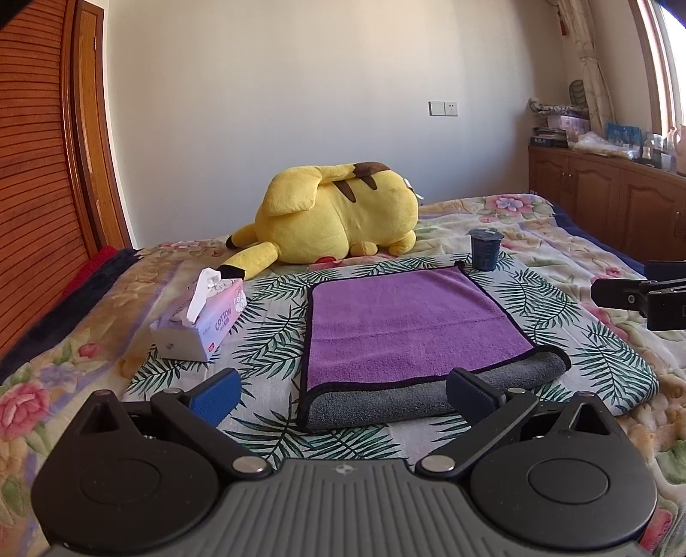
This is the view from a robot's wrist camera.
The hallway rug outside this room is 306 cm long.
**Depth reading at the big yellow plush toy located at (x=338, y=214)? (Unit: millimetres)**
Approx. 684 millimetres

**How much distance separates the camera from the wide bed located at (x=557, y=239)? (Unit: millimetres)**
Approx. 722 millimetres

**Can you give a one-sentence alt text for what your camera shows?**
A robot gripper faces a bed with floral bedding, holding a folded-edge cloth, a tissue box, a dark cup and a large plush toy.

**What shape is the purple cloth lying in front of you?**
The purple cloth is roughly rectangular.

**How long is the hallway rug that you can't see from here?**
306 cm

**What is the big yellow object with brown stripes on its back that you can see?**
It is a large plush toy that looks like Pikachu.

